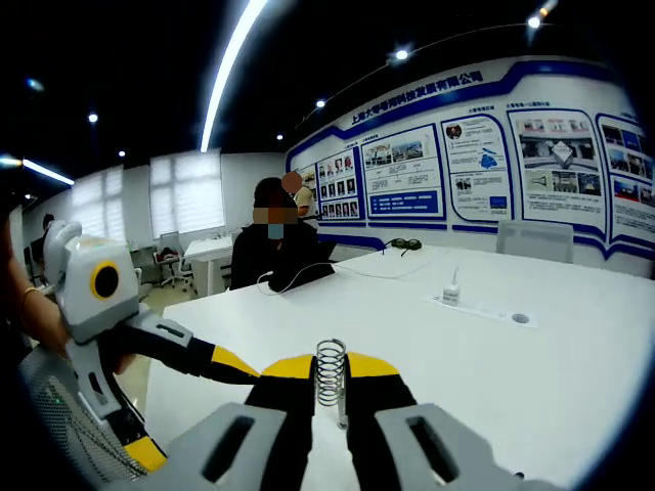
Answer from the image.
Guess how far the spot at (324, 293) is from the lens. Roughly is fine.
About 0.6 m.
Distance of the spot at (479, 144) from the lens? Roughly is fine.
About 1.5 m.
Where along the depth axis is the spot at (380, 99), counting from the camera? Roughly is fine.
About 2.3 m.
The spot at (279, 297) and the spot at (185, 151): which is further from the camera?
The spot at (185, 151).
I want to know how far the spot at (361, 124) is from the camera. Roughly is fine.
About 2.6 m.
i need the depth for the spot at (407, 331)
Roughly is fine.
About 0.3 m.
Using depth, how far is the spot at (324, 293) from the spot at (185, 151)? Roughly is fine.
About 4.7 m.
